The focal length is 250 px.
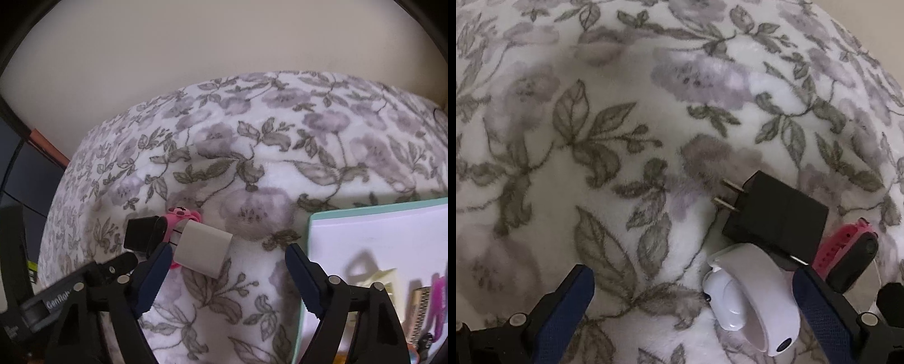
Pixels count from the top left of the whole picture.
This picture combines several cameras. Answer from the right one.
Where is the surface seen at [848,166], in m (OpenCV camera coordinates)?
(0.140, -0.015, 0.175)

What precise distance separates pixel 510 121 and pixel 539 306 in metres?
0.129

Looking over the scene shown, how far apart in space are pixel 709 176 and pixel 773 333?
0.097m

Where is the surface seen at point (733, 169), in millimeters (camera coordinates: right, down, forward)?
(34, -8, 157)

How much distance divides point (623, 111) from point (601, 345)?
0.143 meters

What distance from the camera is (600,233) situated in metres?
0.132

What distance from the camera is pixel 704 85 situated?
17.2 centimetres

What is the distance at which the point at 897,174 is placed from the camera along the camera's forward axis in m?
0.187

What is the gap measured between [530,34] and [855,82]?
1.107 feet

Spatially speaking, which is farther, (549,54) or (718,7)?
(718,7)

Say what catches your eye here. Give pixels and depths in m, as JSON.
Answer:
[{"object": "black plug adapter", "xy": [774, 216], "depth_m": 0.124}, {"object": "pink clip", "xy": [844, 244], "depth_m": 0.122}, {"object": "white rounded gadget", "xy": [754, 301], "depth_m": 0.097}, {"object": "floral blanket", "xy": [538, 146], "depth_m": 0.139}]

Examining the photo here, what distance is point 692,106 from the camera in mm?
166

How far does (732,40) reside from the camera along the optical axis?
0.195 m

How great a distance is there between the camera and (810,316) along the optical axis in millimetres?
83

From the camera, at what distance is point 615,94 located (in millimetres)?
158

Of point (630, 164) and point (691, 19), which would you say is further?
point (691, 19)

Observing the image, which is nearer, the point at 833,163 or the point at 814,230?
the point at 814,230

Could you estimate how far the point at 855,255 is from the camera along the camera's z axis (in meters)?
0.106
